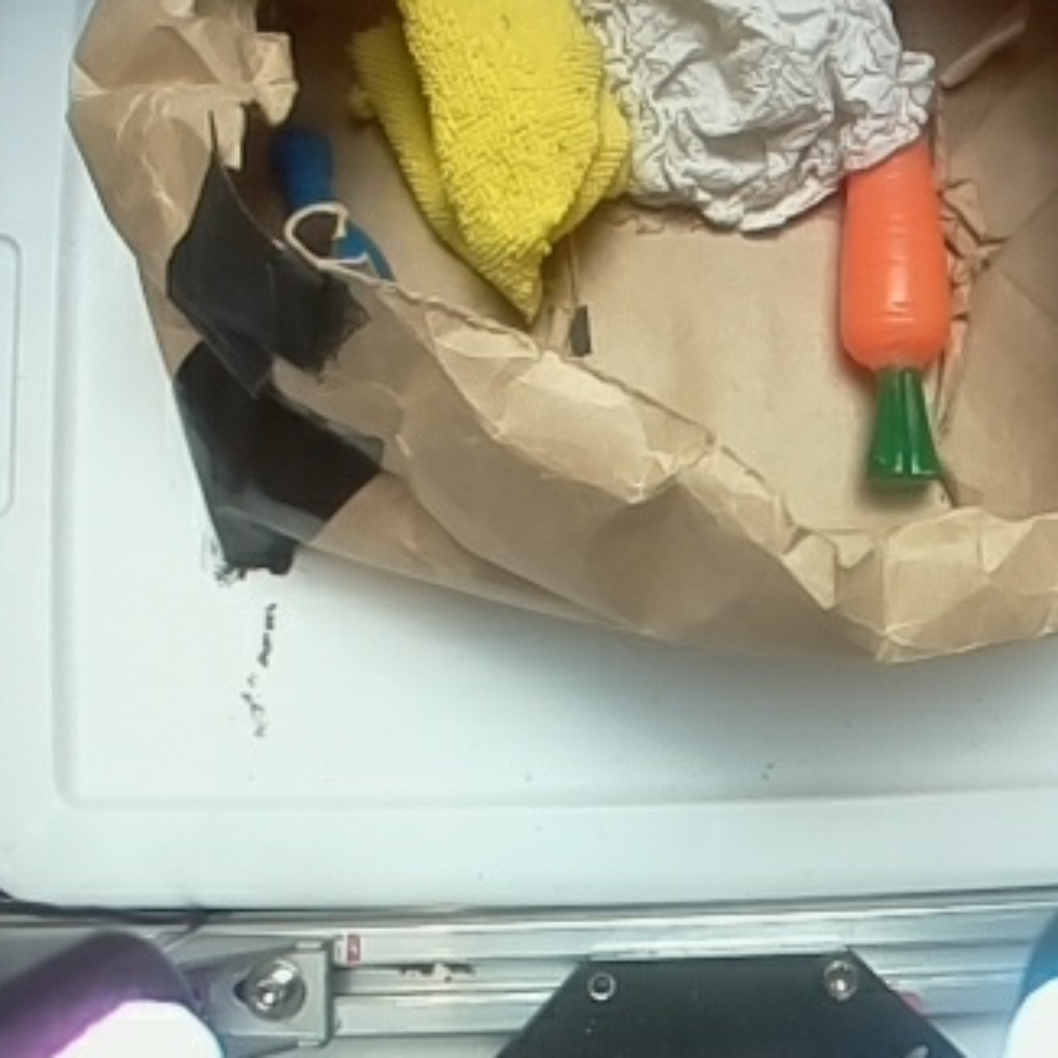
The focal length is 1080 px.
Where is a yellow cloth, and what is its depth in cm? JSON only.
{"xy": [488, 92], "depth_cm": 25.1}
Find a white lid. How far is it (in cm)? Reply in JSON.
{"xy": [666, 738], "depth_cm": 27.7}
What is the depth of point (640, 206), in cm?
29.5
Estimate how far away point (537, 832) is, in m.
0.276
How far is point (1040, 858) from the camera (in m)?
0.274
